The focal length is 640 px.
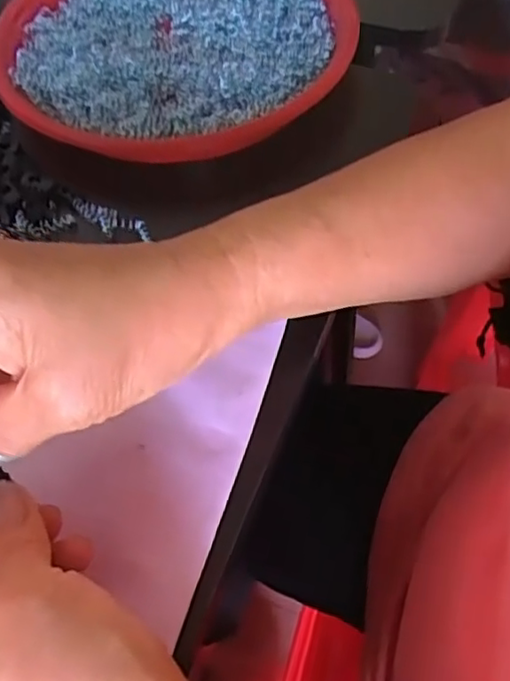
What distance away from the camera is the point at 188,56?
1.425ft

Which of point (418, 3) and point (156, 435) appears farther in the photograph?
point (418, 3)

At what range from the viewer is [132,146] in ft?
1.26

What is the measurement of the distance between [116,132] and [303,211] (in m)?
0.18

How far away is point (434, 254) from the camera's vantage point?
0.935ft

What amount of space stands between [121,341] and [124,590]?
112mm

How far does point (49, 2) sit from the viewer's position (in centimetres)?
47.1

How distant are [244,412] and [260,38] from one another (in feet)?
0.88

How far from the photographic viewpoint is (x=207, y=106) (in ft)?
1.31

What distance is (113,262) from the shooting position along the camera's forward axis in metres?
0.22

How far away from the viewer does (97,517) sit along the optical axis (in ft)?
0.93

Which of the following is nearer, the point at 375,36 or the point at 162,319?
the point at 162,319

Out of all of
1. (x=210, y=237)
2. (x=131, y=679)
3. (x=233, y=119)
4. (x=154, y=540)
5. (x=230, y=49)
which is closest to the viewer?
(x=131, y=679)

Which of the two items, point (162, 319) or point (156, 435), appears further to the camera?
point (156, 435)

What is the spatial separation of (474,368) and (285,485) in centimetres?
32.4

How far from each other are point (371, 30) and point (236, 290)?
31.8 cm

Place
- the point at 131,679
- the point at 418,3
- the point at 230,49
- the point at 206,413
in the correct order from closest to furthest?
1. the point at 131,679
2. the point at 206,413
3. the point at 230,49
4. the point at 418,3

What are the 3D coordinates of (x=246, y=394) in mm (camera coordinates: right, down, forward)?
(-4, 26, 304)

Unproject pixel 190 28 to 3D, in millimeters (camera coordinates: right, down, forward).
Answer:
(-44, -214, 448)

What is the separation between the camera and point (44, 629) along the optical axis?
0.620 feet

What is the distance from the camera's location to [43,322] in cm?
19.6

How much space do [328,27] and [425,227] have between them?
9.01 inches

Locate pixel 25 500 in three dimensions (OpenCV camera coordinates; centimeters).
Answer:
(-8.6, 6.0, 24.4)
